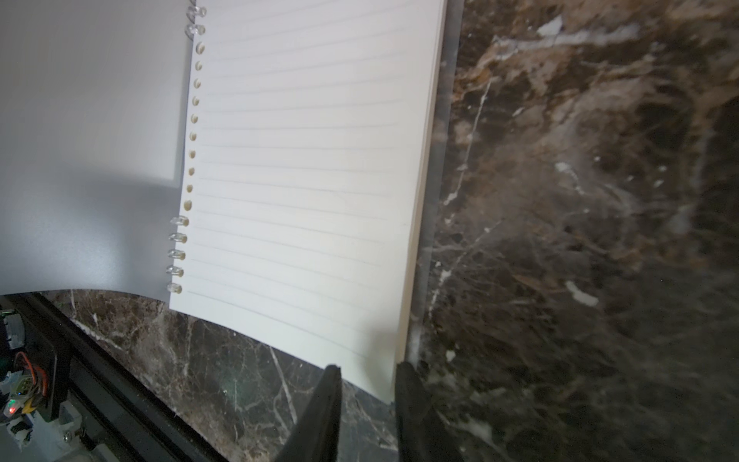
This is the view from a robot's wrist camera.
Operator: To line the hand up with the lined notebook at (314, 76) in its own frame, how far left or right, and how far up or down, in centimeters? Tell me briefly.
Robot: It's 2.7 centimeters to the left and 9.4 centimeters up.
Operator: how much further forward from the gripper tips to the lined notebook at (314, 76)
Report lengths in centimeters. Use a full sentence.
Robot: Projected onto the approach axis, the distance from the fingertips to the lined notebook at (314, 76) comes to 7.8 centimeters.
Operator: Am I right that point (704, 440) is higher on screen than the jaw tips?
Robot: No.
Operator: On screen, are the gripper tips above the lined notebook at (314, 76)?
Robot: No.
